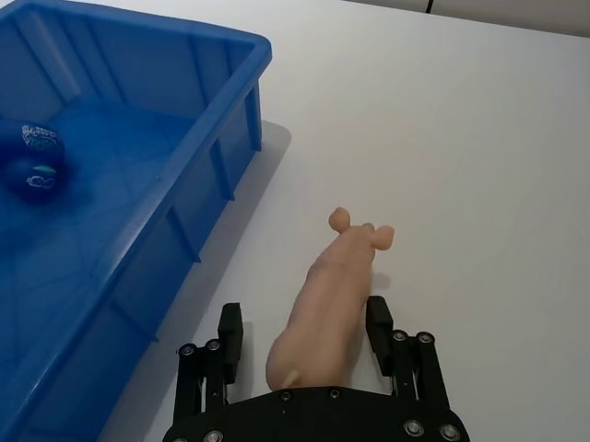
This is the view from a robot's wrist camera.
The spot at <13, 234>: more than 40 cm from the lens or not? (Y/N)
N.
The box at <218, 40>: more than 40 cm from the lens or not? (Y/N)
N.
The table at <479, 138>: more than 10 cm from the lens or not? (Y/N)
Y.
